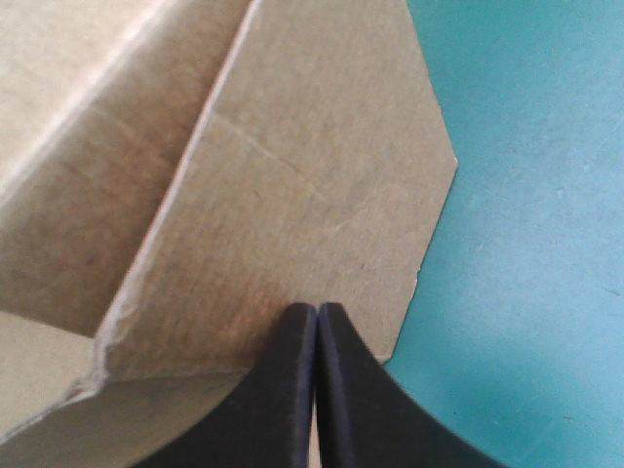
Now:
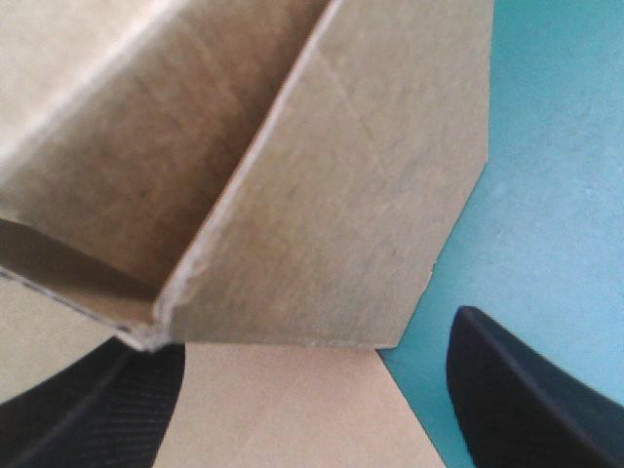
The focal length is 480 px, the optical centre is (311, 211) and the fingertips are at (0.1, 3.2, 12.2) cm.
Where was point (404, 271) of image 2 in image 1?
[379, 282]
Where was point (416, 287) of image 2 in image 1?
[400, 295]
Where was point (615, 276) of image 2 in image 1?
[596, 272]
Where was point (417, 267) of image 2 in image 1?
[396, 276]
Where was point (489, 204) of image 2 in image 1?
[466, 217]
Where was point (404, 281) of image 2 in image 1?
[382, 291]
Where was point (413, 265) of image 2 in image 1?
[391, 275]
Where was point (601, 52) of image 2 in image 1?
[552, 58]
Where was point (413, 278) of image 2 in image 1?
[394, 287]
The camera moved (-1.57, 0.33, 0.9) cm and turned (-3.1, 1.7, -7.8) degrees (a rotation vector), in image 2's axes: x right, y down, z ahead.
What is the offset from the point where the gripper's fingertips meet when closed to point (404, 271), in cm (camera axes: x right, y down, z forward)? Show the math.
In image 1: (379, 282)
Lens distortion: small
Without the rotation = (379, 282) rotated by (3.1, -1.7, 7.8) degrees = (356, 263)
Shift in x = 356 - 404 = -48 px
Pixels from centre = 356 - 311 = 45 px
Depth = (focal length × move right - pixels from centre × move ahead) / shift = (480 × (-1.57) - 45 × 0.9) / (-48) = (-753.6 - 40.5) / (-48) = -794.1 / (-48) = 16.5 cm
Right of the camera = (x - centre x) × depth / focal length = (404 - 311) × 16.5 / 480 = 3.2 cm
Down from the camera = (y - centre y) × depth / focal length = (271 - 211) × 16.5 / 480 = 2.1 cm
From the fingertips = (right, down, depth) - fingertips = (3.2, 2.1, 16.5) - (0.1, 3.2, 12.2) = (3.1, -1.1, 4.3) cm
Would closing now pinch that exact spot? no
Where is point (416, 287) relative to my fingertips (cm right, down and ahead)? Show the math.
In image 1: (400, 295)
Lens distortion: small
Without the rotation = (400, 295) rotated by (3.1, -1.7, 7.8) degrees = (374, 278)
Shift in x = 374 - 416 = -42 px
Pixels from centre = 374 - 311 = 63 px
Depth = (focal length × move right - pixels from centre × move ahead) / shift = (480 × (-1.57) - 63 × 0.9) / (-42) = (-753.6 - 56.7) / (-42) = -810.3 / (-42) = 19.3 cm
Right of the camera = (x - centre x) × depth / focal length = (416 - 311) × 19.3 / 480 = 4.2 cm
Down from the camera = (y - centre y) × depth / focal length = (287 - 211) × 19.3 / 480 = 3.1 cm
From the fingertips = (right, down, depth) - fingertips = (4.2, 3.1, 19.3) - (0.1, 3.2, 12.2) = (4.1, -0.1, 7.1) cm
Would closing now pinch that exact spot? no
